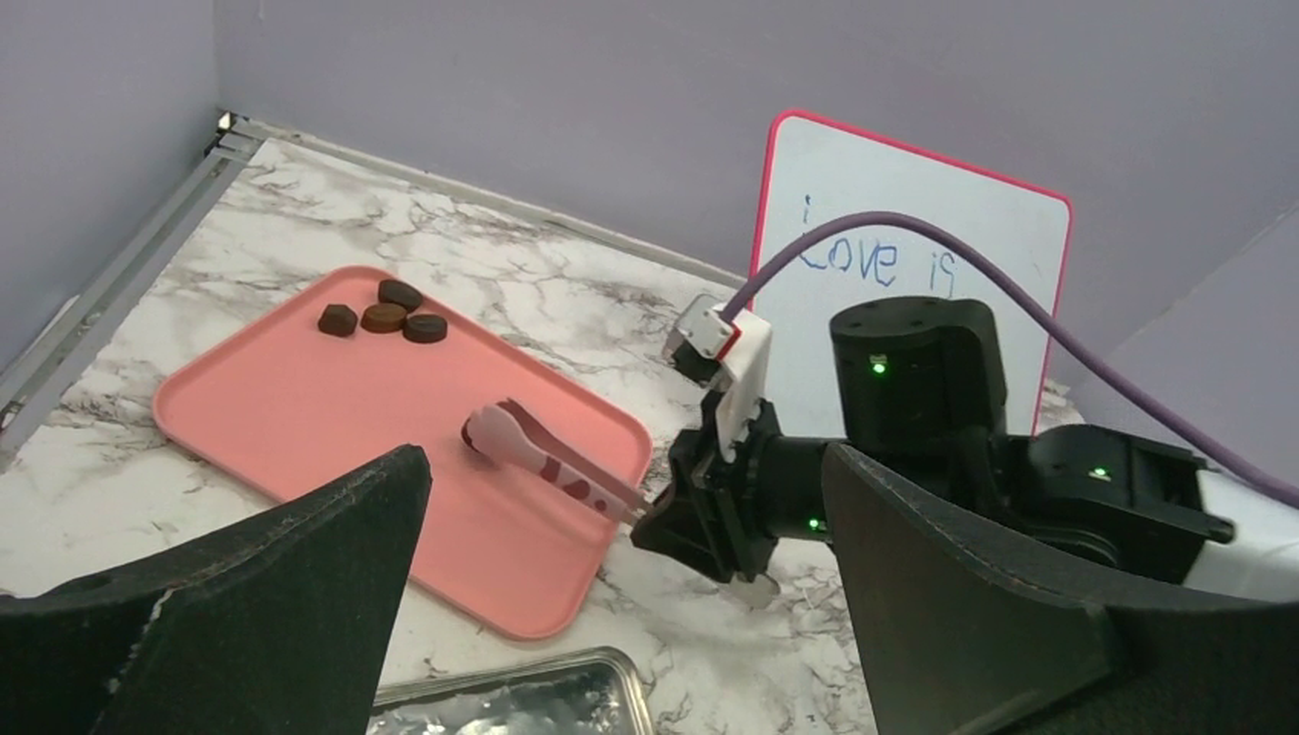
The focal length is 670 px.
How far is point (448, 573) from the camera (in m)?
0.43
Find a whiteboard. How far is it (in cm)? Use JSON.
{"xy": [841, 172], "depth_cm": 60.0}
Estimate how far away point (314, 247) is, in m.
0.57
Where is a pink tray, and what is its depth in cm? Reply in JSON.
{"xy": [294, 401], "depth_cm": 46.4}
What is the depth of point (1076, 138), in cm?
74.2
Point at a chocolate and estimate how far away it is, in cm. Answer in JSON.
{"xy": [336, 322], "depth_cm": 51.1}
